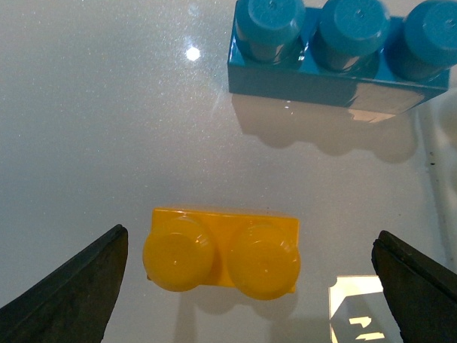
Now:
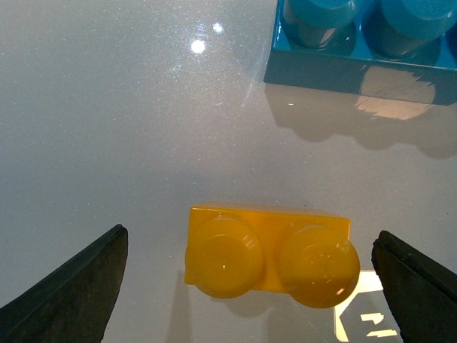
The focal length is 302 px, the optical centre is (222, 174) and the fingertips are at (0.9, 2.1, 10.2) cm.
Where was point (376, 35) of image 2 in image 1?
[320, 52]
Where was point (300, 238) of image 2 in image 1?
[247, 237]
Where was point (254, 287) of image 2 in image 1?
[207, 282]
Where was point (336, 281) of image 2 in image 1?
[278, 275]
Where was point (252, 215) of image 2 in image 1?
[209, 216]
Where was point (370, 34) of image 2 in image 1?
[316, 50]
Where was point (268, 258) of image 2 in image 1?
[222, 256]
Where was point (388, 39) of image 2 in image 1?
[331, 55]
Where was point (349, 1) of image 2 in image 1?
[291, 22]
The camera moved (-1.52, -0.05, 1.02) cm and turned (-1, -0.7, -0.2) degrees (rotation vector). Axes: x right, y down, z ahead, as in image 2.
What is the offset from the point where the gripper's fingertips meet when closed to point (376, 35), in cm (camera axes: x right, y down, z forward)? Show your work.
Same point in image 1: (320, 52)
Lens distortion: small
Corrected for the turn = (320, 52) rotated by (1, 0.7, 0.2) degrees = (325, 46)
Shift in x = 325 - 376 = -51 px
Pixels from centre = 325 - 222 = 103 px
Depth = (focal length * move right - pixels from centre * move ahead) / shift = (302 * (-1.52) - 103 * 1.02) / (-51) = (-459.04 - 105.06) / (-51) = -564.1 / (-51) = 11.1 cm
Right of the camera = (x - centre x) * depth / focal length = (376 - 222) * 11.1 / 302 = 5.7 cm
Down from the camera = (y - centre y) * depth / focal length = (35 - 174) * 11.1 / 302 = -5.1 cm
From the fingertips = (right, down, depth) - fingertips = (5.7, -5.1, 11.1) - (0.9, 2.1, 10.2) = (4.8, -7.2, 0.9) cm
Between the fingers? no
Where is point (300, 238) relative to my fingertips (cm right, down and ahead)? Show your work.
Same point in image 1: (247, 237)
Lens distortion: small
Corrected for the turn = (247, 237) rotated by (1, 0.7, 0.2) degrees = (250, 232)
Shift in x = 250 - 300 = -50 px
Pixels from centre = 250 - 222 = 28 px
Depth = (focal length * move right - pixels from centre * move ahead) / shift = (302 * (-1.52) - 28 * 1.02) / (-50) = (-459.04 - 28.56) / (-50) = -487.6 / (-50) = 9.8 cm
Right of the camera = (x - centre x) * depth / focal length = (300 - 222) * 9.8 / 302 = 2.5 cm
Down from the camera = (y - centre y) * depth / focal length = (238 - 174) * 9.8 / 302 = 2.1 cm
From the fingertips = (right, down, depth) - fingertips = (2.5, 2.1, 9.8) - (0.9, 2.1, 10.2) = (1.6, 0.0, -0.4) cm
Between the fingers? yes
